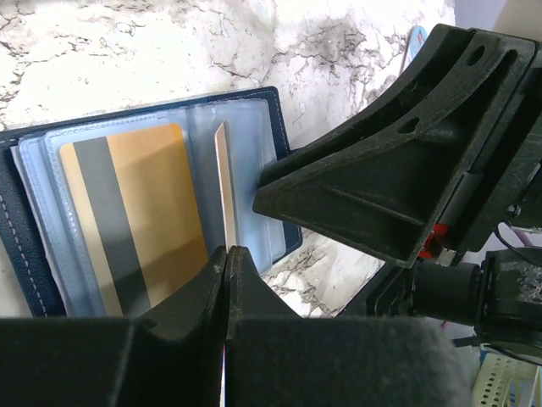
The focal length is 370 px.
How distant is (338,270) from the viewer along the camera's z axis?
295 millimetres

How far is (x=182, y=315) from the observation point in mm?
77

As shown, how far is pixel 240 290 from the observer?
0.09 meters

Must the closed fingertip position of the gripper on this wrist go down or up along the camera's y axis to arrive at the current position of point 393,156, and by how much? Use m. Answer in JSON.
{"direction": "up", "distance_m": 0.041}

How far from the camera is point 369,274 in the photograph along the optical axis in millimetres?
339

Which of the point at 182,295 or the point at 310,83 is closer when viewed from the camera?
the point at 182,295

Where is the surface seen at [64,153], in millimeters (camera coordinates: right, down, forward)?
(-72, -17, 123)

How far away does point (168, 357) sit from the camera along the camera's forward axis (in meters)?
0.04

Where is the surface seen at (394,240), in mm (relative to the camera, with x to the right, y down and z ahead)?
(58, 18, 178)

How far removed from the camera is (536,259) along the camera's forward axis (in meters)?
0.32

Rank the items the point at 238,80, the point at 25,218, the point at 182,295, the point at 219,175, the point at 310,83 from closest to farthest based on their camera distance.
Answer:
the point at 182,295, the point at 25,218, the point at 219,175, the point at 238,80, the point at 310,83

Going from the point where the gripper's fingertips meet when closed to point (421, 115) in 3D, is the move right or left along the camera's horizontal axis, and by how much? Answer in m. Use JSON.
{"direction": "right", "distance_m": 0.077}

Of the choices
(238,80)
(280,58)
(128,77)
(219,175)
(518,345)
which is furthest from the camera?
(518,345)

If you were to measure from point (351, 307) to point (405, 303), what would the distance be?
0.10 metres

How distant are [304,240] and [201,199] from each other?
102 mm

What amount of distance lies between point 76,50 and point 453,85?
14.5cm

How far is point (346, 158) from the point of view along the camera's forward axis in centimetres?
16.3

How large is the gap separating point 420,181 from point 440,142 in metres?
0.02

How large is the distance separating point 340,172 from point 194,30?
0.325ft

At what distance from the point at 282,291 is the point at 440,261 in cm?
10.2

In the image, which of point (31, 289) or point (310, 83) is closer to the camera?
point (31, 289)

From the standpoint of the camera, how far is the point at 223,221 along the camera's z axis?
0.18m

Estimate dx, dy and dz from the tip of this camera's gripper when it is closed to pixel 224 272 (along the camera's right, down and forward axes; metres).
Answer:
(0.003, 0.001, -0.037)

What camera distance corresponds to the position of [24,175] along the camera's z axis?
0.375ft

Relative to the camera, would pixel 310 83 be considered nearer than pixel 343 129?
No

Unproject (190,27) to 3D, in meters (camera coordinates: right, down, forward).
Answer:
(-0.039, -0.085, 0.175)

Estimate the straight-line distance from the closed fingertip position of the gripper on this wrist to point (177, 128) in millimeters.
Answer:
61
